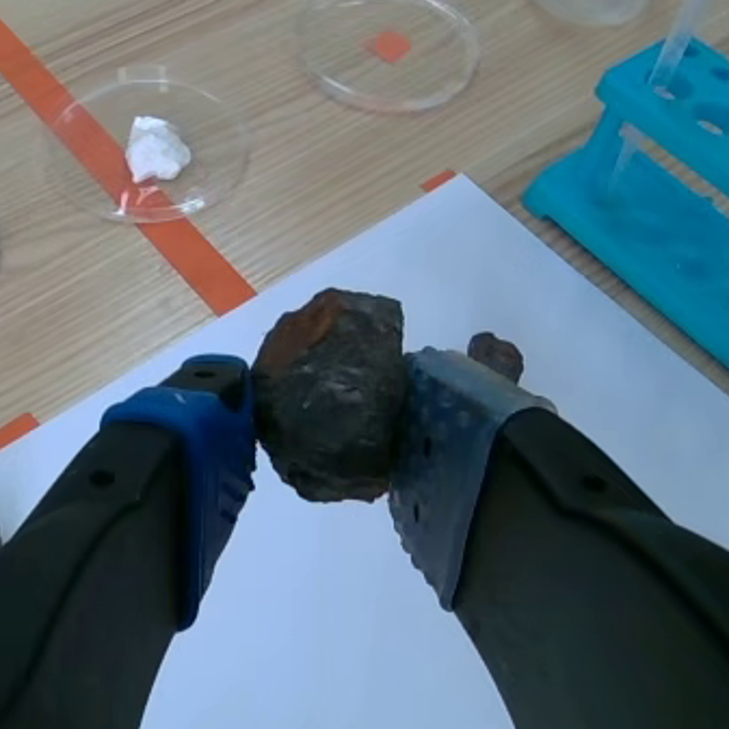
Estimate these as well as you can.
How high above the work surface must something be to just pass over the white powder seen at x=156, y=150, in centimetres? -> 1.7 cm
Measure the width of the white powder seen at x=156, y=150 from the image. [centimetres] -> 2.6 cm
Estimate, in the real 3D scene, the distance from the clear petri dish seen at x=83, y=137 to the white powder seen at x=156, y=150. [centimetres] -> 4.4 cm
